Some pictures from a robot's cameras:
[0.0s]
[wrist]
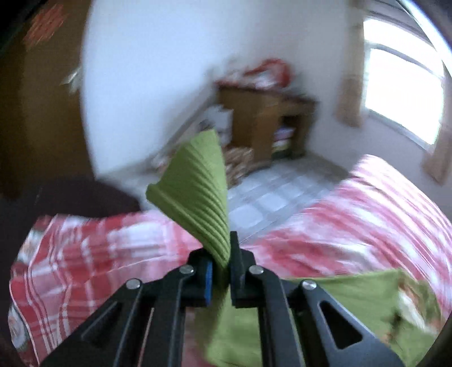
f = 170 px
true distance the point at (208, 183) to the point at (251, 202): 119.8 centimeters.
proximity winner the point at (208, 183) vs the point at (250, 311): The point at (208, 183).
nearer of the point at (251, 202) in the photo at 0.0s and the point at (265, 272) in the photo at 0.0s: The point at (265, 272) in the photo at 0.0s.
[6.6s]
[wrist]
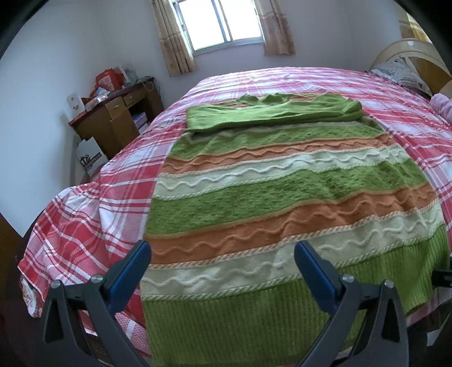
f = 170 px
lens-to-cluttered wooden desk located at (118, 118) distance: 135.3 centimeters.
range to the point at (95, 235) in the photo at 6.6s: 22.3 centimeters.
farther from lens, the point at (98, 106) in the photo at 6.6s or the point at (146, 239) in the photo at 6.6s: The point at (98, 106) in the photo at 6.6s.
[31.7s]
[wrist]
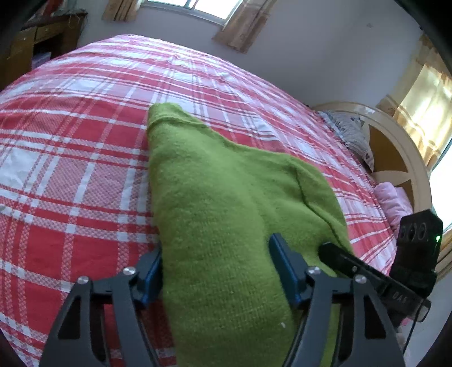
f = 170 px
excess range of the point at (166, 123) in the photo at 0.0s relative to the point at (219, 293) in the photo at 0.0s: 129.2 centimeters.
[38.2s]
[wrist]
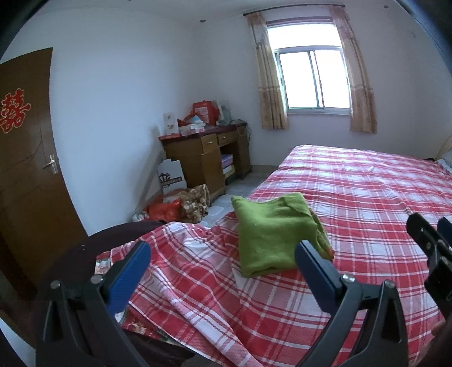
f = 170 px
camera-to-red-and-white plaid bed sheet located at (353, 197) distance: 48.1 centimeters.
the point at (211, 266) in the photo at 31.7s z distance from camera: 7.4 centimeters.
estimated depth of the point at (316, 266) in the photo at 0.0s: 20.5 centimeters.
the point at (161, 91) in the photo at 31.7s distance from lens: 24.7 centimeters.
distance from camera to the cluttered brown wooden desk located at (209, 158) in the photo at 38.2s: 177.7 centimeters.
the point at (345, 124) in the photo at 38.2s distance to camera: 170.0 centimeters.
